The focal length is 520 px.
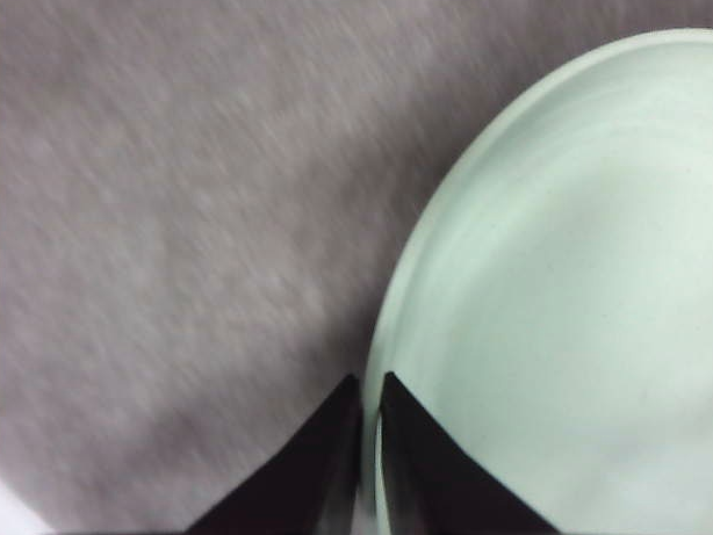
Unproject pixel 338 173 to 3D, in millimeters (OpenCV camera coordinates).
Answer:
(-5, -26, 142)

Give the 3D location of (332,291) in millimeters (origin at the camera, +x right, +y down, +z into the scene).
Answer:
(-7, 7, 145)

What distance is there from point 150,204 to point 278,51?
0.169ft

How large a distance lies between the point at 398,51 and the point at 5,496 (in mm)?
156

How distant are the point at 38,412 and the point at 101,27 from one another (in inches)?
3.86

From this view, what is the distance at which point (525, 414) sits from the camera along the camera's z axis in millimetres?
155

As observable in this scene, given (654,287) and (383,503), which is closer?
(383,503)

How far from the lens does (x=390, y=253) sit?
0.484ft

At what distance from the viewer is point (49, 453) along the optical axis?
0.455 ft

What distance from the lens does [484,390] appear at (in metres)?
0.151

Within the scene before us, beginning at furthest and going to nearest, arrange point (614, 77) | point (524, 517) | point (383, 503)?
point (614, 77) → point (383, 503) → point (524, 517)

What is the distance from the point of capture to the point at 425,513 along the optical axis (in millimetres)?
70

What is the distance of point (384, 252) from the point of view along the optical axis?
14.7cm

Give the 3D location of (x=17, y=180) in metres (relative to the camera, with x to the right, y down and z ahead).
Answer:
(-0.083, -0.021, 0.131)

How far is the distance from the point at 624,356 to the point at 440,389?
2.39 inches

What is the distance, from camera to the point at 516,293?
0.151 metres

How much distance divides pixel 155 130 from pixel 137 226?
0.98 inches

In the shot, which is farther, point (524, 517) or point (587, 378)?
point (587, 378)

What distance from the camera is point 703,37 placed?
0.140m

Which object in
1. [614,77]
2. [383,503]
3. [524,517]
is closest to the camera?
[524,517]

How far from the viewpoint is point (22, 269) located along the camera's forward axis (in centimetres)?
13.3

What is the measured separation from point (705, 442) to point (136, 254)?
181 millimetres

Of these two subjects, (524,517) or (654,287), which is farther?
(654,287)
